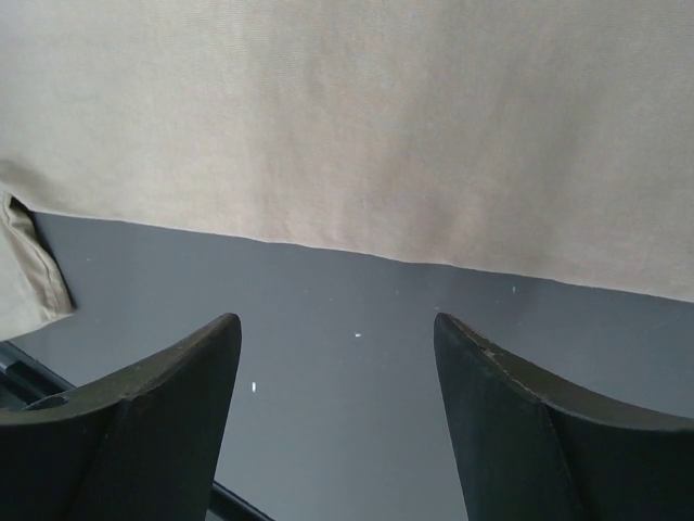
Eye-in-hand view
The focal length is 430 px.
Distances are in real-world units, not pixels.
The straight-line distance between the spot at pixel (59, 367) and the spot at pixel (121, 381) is three hundred forty-seven millimetres.
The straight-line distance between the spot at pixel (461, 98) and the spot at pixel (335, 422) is one hundred eighty-six millimetres.
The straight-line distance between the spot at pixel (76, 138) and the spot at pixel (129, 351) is one hundred fifty millimetres.
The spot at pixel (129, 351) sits three hundred seven millimetres from the camera.
